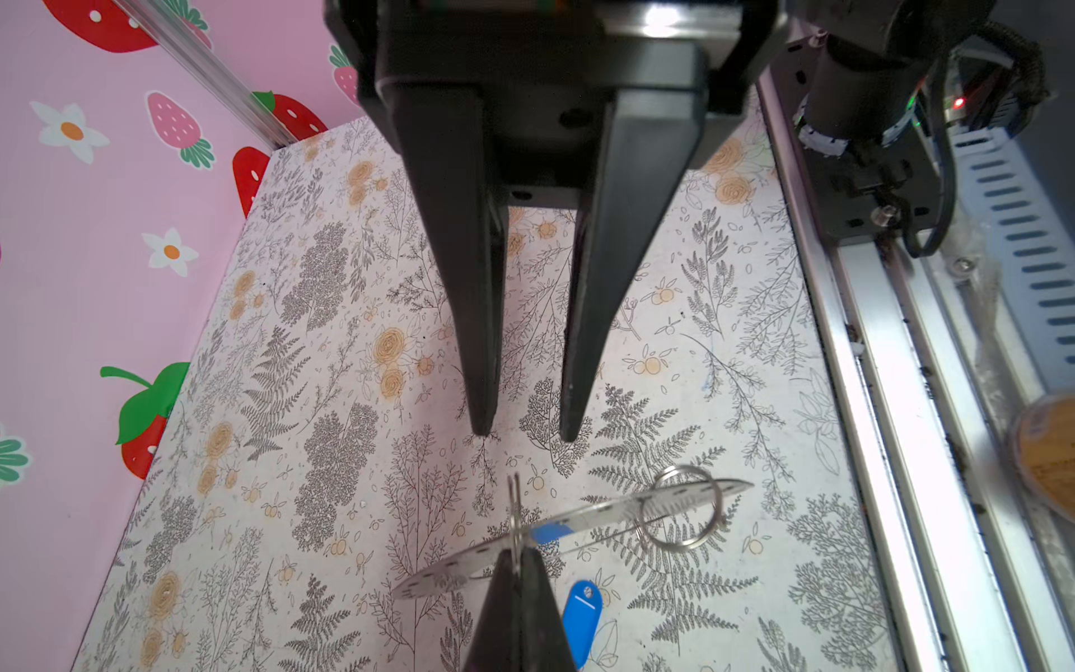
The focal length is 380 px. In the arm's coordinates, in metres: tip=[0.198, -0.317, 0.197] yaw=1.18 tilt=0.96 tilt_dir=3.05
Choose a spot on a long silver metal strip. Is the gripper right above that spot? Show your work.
Long silver metal strip: at (905, 584)
Going straight down, the gripper lands at: (628, 549)
Gap right in the image: about 0.143 m
Gap up in the image: about -0.016 m
Image right, in the arm's axes = (cos(yaw), sin(yaw)) = (cos(1.18), sin(1.18)) = (0.381, 0.925)
Image up, in the arm's axes = (-sin(yaw), cos(yaw)) = (-0.925, 0.381)
Move = gap right * image right + gap up * image up = 0.143 * (0.381, 0.925) + (-0.016) * (-0.925, 0.381) = (0.069, 0.126) m
Target = tip + move = (0.198, -0.317) + (0.069, 0.126) = (0.267, -0.191) m
Length of the move = sqrt(0.069^2 + 0.126^2) = 0.144 m
Lined up (within 0.02 m)? 0.144 >= 0.02, so no
